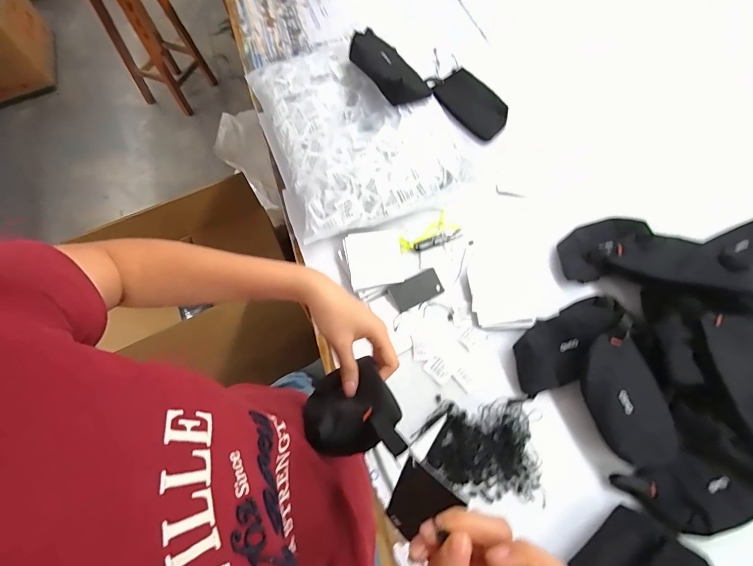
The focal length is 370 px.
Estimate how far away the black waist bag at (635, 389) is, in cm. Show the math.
Edges: (595, 340), (658, 466)
True size ~ 20.3 cm
Apparent size = sqrt((658 - 595)**2 + (466 - 340)**2) = 141 px
Distance = focal length * true size / apparent size = 370 * 20.3 / 141 = 53.3 cm
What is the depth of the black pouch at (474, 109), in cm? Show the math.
Edges: (446, 77), (500, 131)
True size ~ 16.5 cm
Apparent size = sqrt((500 - 446)**2 + (131 - 77)**2) = 76 px
Distance = focal length * true size / apparent size = 370 * 16.5 / 76 = 80.3 cm
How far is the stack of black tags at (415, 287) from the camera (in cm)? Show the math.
Edges: (392, 301), (439, 279)
True size ~ 9.1 cm
Apparent size = sqrt((439 - 392)**2 + (301 - 279)**2) = 52 px
Distance = focal length * true size / apparent size = 370 * 9.1 / 52 = 64.8 cm
